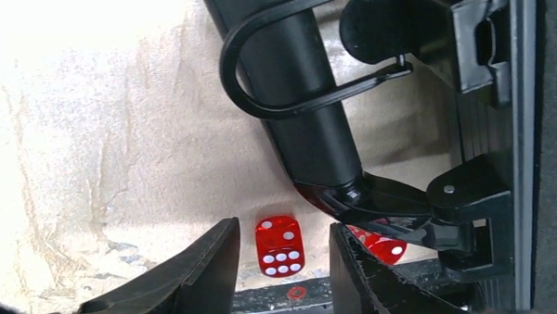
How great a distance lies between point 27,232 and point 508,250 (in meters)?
0.163

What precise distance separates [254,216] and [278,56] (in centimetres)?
7.6

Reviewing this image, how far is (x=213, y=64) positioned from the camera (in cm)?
12.3

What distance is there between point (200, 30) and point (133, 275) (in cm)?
10.8

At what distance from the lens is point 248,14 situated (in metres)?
0.096

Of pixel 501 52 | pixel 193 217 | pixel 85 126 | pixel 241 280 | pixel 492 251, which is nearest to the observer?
pixel 501 52

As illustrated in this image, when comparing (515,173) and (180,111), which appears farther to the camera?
(180,111)

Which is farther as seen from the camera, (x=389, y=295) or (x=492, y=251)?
(x=492, y=251)

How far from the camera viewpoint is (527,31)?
0.233 ft

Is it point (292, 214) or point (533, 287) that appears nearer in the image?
point (533, 287)

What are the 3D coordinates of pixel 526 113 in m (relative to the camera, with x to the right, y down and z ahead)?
(0.052, -0.009, 0.081)

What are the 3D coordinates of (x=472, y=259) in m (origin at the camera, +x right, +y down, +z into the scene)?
(0.058, 0.031, 0.116)

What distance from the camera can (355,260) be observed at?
9.9 cm

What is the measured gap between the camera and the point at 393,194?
0.123 m

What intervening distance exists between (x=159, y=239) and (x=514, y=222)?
125 mm

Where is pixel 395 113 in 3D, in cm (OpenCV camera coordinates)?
(4.1, -1.5, 13.8)

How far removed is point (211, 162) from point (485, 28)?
3.86 inches

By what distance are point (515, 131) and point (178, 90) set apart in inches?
3.71

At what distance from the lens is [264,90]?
0.106 meters

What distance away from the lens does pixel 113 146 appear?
0.445ft

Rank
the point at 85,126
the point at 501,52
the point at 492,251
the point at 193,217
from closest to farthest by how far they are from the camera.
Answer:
the point at 501,52 → the point at 492,251 → the point at 85,126 → the point at 193,217

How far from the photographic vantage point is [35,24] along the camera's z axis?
0.113 m

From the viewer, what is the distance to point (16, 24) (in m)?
0.112
